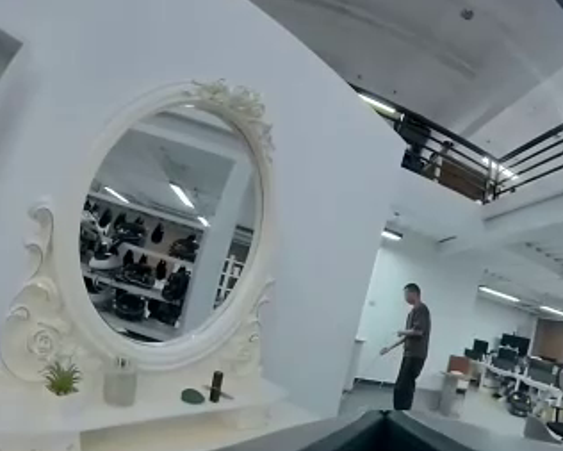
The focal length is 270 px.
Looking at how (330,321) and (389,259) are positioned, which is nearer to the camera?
(330,321)

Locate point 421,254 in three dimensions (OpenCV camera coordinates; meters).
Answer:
(2.135, 0.400, 3.787)

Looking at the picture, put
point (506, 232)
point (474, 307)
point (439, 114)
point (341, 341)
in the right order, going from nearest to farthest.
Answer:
point (341, 341)
point (506, 232)
point (474, 307)
point (439, 114)

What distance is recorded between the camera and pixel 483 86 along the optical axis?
3.447 m

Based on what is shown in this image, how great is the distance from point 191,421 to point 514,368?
546.1cm

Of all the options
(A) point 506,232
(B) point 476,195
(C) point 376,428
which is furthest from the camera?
(B) point 476,195

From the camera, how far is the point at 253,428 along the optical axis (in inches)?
24.77

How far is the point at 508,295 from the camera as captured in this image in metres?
3.463

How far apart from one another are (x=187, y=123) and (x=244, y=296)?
1.528ft

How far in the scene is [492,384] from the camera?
342.9cm

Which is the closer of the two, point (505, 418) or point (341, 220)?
point (341, 220)

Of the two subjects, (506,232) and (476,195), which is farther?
(476,195)

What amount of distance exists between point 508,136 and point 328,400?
5086 millimetres

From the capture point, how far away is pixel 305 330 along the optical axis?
3.376 feet

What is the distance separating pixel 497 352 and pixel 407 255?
2.637 meters

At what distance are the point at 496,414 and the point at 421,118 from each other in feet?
15.366

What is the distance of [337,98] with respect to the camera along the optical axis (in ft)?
4.234

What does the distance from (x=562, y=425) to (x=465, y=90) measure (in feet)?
17.775

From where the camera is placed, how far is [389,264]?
3767 millimetres

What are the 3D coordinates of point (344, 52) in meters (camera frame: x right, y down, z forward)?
(0.946, -3.290, 4.767)

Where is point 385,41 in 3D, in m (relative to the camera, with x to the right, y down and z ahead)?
(1.506, -3.255, 4.134)

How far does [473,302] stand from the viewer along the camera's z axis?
3.564 metres

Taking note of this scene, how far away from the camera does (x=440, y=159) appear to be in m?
3.060
